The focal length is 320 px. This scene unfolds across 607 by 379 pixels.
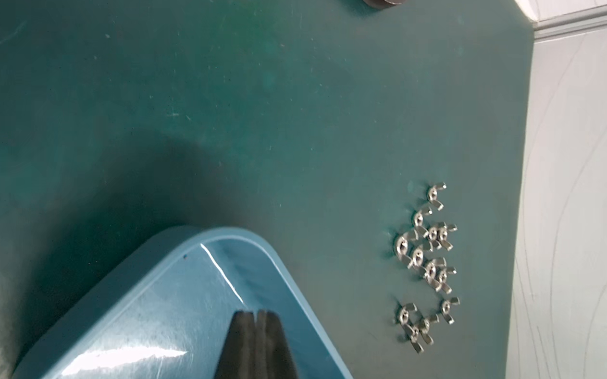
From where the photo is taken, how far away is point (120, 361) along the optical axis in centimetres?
19.8

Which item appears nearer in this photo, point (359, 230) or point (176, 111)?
point (176, 111)

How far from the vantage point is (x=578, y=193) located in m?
0.668

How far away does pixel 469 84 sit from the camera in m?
0.505

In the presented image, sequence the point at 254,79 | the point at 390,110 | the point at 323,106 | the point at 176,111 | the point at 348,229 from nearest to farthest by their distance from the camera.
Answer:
the point at 176,111, the point at 254,79, the point at 323,106, the point at 348,229, the point at 390,110

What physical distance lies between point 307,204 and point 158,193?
0.134 meters

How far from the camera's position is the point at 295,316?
0.227m

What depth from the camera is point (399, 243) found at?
0.393 meters

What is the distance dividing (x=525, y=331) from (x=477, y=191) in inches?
12.46

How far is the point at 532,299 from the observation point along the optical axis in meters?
0.691

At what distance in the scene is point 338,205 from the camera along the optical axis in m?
0.321

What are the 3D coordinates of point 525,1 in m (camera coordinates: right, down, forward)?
(0.410, -0.334, 0.634)

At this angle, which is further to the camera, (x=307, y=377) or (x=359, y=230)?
(x=359, y=230)

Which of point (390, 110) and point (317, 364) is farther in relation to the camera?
point (390, 110)

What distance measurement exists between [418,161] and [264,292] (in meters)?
0.268

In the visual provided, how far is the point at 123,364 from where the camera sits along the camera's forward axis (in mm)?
200

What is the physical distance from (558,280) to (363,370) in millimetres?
501

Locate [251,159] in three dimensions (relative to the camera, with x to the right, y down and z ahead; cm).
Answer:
(-4.2, -2.3, 24.9)

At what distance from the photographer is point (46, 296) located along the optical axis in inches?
6.55

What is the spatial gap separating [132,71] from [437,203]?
393mm

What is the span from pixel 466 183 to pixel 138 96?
473 millimetres

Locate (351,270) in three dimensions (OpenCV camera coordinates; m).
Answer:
(0.044, 0.073, 0.340)

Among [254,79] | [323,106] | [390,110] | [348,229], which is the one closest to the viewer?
[254,79]
